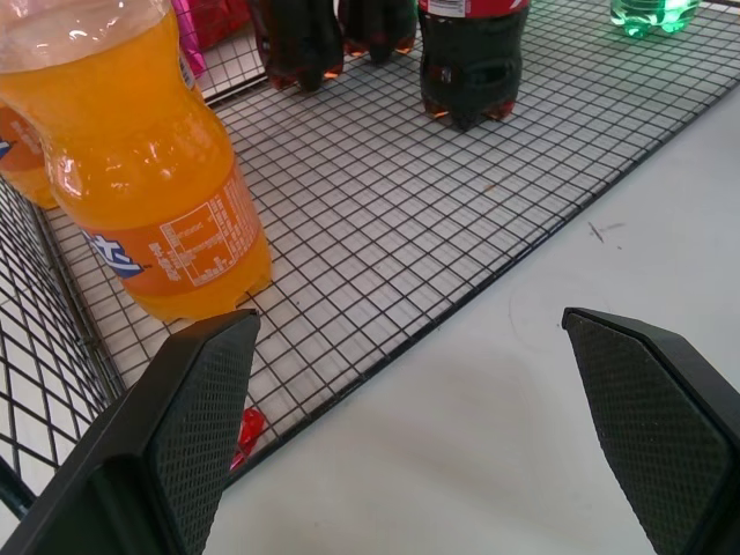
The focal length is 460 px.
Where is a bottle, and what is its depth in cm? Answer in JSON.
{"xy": [142, 162], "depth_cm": 14.4}
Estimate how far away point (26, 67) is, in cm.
11.9
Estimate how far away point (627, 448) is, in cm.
8.0
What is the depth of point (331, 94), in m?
0.33
